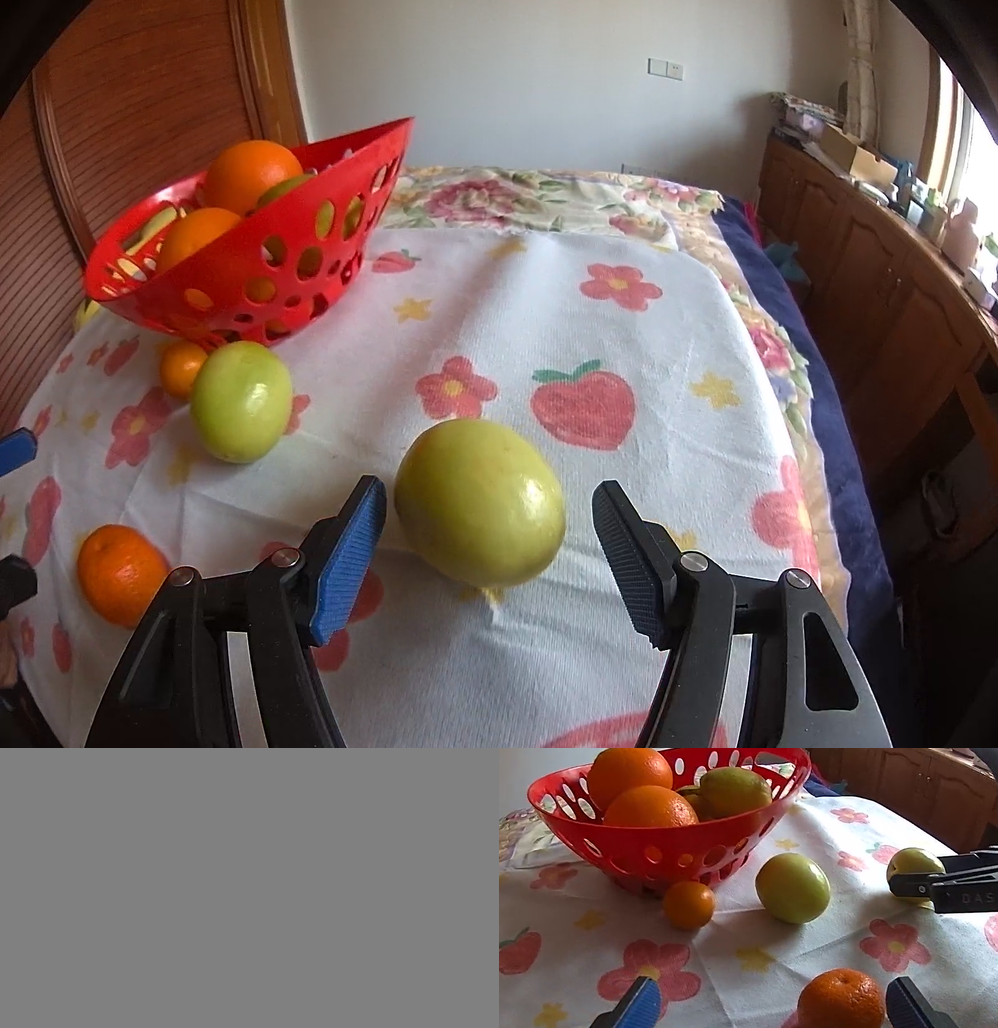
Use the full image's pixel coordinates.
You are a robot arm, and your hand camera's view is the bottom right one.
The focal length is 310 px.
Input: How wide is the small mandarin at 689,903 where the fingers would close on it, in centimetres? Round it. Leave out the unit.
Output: 4
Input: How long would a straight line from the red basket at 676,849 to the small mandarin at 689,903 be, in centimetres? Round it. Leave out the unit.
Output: 5
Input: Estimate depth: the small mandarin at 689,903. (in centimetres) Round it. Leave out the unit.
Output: 20
